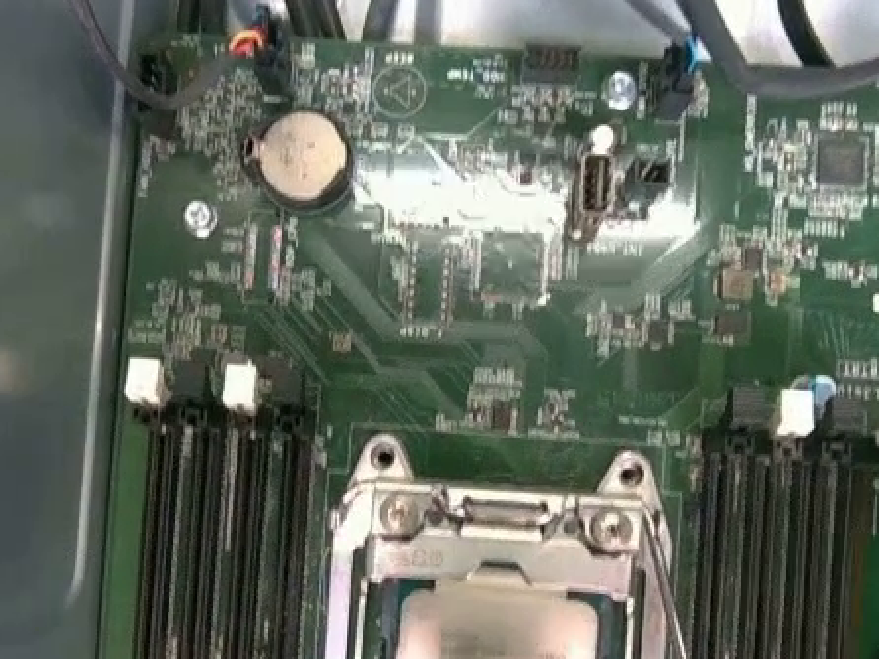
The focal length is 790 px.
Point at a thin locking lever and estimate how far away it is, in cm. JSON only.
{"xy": [682, 656], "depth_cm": 17.3}
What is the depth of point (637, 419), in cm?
17.7
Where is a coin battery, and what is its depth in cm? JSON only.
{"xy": [296, 158], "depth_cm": 17.4}
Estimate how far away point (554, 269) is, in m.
0.178
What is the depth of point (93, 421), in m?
0.173
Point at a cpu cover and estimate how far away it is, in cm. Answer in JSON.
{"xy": [491, 527], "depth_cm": 17.1}
